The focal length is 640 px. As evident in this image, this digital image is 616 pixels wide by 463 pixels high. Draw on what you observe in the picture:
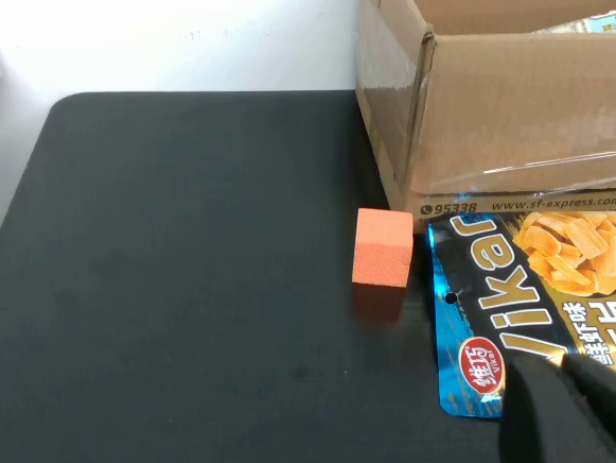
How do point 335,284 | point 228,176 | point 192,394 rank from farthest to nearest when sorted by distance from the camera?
point 228,176 → point 335,284 → point 192,394

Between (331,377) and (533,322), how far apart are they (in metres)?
0.125

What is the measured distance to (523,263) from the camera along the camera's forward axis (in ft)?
1.350

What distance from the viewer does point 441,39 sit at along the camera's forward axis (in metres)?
0.376

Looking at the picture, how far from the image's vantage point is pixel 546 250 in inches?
16.36

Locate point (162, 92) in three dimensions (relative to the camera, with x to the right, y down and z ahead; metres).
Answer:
(-0.142, -0.135, 0.628)

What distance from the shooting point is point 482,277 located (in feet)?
1.352

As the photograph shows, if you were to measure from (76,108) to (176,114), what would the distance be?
0.308 ft

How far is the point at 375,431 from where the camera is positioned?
0.347 meters

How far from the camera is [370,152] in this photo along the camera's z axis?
55.6 centimetres

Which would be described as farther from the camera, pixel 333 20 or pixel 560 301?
pixel 333 20

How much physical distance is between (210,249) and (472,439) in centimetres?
21.8

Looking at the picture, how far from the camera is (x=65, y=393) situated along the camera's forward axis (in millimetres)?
362

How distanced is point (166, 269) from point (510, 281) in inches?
8.94

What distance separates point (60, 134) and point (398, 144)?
312mm

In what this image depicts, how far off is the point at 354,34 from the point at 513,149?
0.773ft

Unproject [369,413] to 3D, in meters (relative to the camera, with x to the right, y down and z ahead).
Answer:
(0.034, 0.101, 0.355)

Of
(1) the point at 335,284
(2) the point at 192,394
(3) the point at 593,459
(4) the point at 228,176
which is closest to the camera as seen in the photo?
(3) the point at 593,459

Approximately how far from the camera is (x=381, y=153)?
19.78 inches

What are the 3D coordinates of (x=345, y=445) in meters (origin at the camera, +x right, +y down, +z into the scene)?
(0.020, 0.114, 0.340)

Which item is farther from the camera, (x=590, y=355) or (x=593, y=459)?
(x=590, y=355)

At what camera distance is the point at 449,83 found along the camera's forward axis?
0.395 metres
